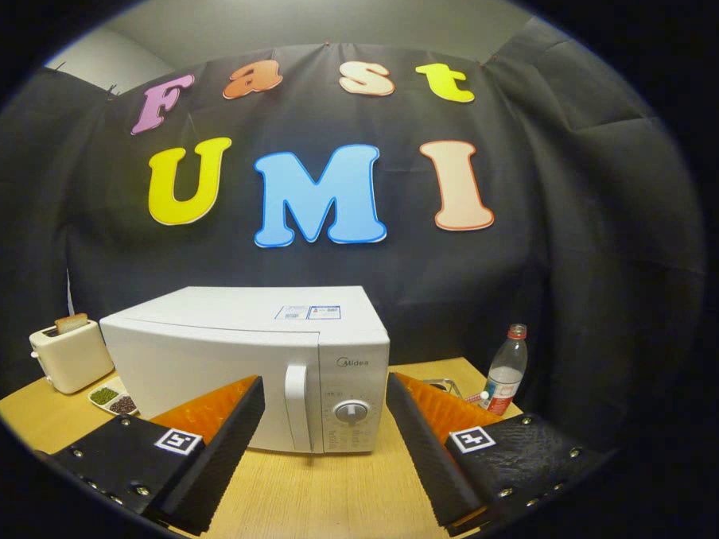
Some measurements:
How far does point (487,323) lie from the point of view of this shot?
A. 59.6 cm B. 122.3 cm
A
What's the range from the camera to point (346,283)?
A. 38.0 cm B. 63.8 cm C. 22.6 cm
B
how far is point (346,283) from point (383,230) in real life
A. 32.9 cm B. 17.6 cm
B
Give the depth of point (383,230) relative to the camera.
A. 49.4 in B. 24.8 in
B
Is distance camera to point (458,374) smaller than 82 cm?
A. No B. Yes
B
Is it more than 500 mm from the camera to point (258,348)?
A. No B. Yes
A
